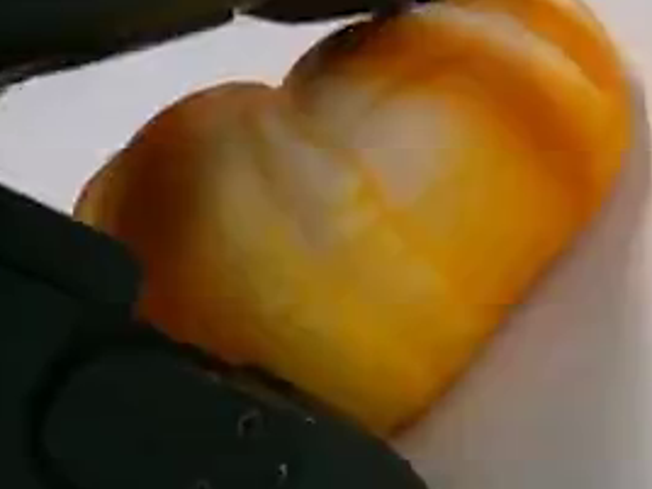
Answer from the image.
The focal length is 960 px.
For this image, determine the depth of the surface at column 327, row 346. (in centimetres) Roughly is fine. approximately 13 cm
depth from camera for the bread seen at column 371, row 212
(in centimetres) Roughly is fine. approximately 13 cm
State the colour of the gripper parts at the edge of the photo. The gripper parts are a very dark, almost black colour.
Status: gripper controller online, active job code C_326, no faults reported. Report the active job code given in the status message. The active job code is C_326.
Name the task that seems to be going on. Picking up or handling a bread-like item.
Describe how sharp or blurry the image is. The image is blurry and low in detail.
